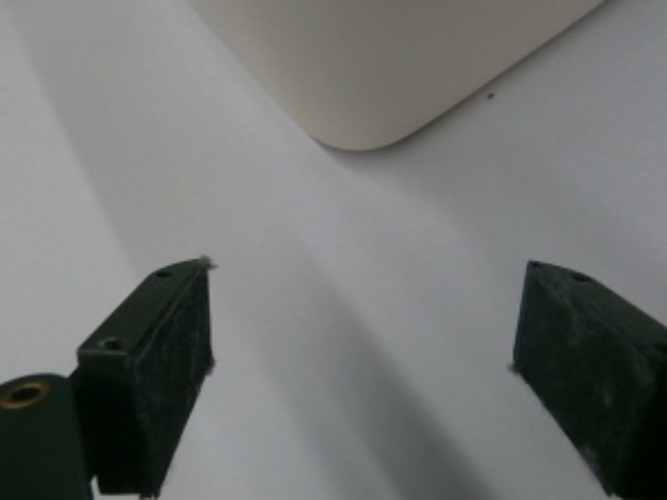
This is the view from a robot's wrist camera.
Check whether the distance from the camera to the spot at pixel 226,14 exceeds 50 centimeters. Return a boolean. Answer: false
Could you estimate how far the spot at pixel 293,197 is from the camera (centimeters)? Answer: Around 19.9 centimeters.
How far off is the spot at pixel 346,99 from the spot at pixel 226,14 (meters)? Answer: roughly 0.095 meters
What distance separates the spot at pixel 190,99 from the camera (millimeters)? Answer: It's roughly 234 millimeters from the lens.
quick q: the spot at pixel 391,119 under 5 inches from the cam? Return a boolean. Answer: false
